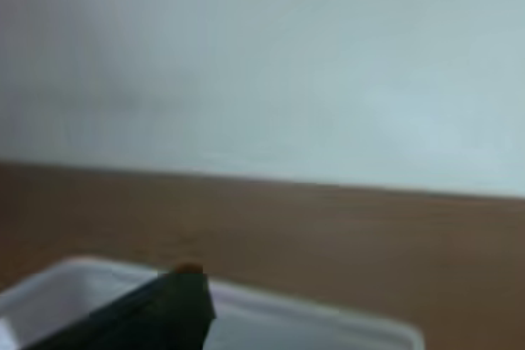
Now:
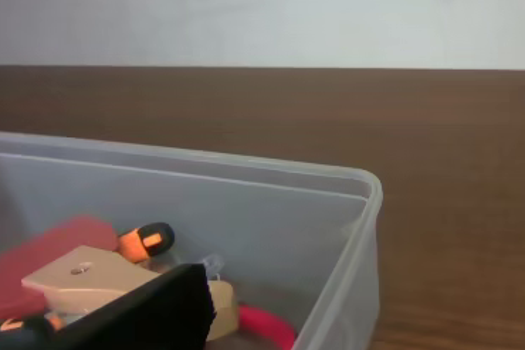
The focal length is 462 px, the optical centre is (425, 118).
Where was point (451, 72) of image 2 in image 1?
[481, 201]
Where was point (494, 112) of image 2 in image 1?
[521, 247]
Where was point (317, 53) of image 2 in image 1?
[357, 174]
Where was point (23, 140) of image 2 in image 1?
[117, 270]
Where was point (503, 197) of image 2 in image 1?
out of view
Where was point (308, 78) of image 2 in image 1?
[348, 199]
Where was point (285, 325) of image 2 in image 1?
out of view
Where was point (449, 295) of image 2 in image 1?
out of view
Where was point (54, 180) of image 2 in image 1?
hidden
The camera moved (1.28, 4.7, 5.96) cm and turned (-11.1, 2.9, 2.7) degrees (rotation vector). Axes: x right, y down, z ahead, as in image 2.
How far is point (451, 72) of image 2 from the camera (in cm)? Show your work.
Match in image 1: (481, 201)
Lens distortion: small
Without the rotation = (481, 201) rotated by (11.1, -2.9, -2.7) degrees = (458, 108)
Shift in y = 108 - 72 = 36 px
Pixels from centre = 108 - 118 = -10 px
Depth = (focal length * move down - pixels from centre * move ahead) / shift = (462 * 4.7 - (-10) * 5.96) / 36 = (2171.4 - (-59.6)) / 36 = 2231 / 36 = 62.0 cm
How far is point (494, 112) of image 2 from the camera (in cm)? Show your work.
Match in image 1: (521, 247)
Lens distortion: small
Without the rotation = (521, 247) rotated by (11.1, -2.9, -2.7) degrees = (498, 150)
Shift in y = 150 - 112 = 38 px
Pixels from centre = 150 - 118 = 32 px
Depth = (focal length * move down - pixels from centre * move ahead) / shift = (462 * 4.7 - 32 * 5.96) / 38 = (2171.4 - 190.72) / 38 = 1980.68 / 38 = 52.1 cm
